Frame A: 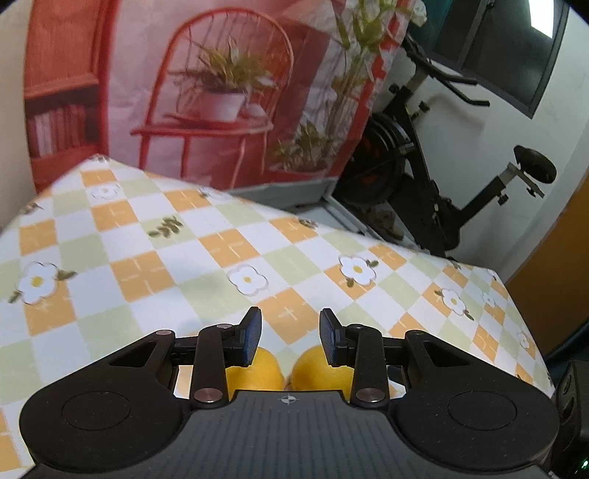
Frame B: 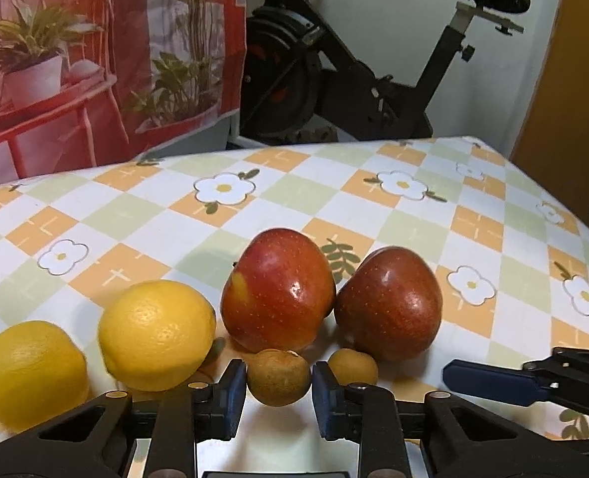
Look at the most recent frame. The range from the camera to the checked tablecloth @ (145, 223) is 29 cm.
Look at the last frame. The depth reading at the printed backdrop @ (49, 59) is 58 cm.
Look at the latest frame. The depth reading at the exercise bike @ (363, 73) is 97 cm.
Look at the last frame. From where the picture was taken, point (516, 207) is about 38 cm away.
